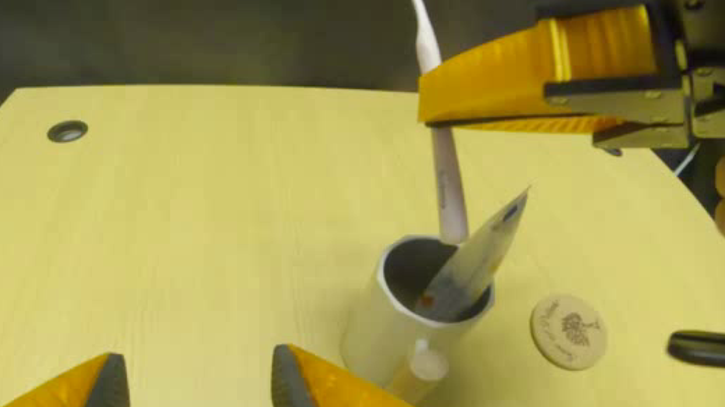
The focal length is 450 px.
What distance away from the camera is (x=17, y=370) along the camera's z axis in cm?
23.3

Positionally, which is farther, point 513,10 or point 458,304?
point 513,10

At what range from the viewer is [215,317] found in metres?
0.329

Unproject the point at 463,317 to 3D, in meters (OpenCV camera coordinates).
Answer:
(0.067, 0.077, 0.266)

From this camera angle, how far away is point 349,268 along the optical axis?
16.13 inches

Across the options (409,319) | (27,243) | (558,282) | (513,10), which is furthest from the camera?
(513,10)

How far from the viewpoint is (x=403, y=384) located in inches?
9.09

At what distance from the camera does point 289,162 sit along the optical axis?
0.530 metres

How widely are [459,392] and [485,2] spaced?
2.047ft

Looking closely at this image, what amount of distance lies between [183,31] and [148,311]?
48.2 cm

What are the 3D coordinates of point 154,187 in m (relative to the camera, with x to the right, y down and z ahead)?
(-0.224, -0.019, 0.444)

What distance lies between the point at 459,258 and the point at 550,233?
0.323 meters

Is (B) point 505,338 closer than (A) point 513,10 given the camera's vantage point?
Yes

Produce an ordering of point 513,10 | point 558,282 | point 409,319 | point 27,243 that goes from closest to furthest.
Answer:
1. point 409,319
2. point 27,243
3. point 558,282
4. point 513,10

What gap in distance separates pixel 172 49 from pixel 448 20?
44.2cm

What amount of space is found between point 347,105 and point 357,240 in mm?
320

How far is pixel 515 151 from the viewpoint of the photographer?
0.663 metres

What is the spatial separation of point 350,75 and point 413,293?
47.3 cm

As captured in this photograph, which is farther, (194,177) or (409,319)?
(194,177)

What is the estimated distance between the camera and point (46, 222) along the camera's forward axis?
0.363 m

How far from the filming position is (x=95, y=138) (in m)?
0.494

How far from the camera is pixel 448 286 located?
0.255 metres

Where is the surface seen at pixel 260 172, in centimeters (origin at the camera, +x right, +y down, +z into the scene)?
(-11.8, -4.1, 50.3)
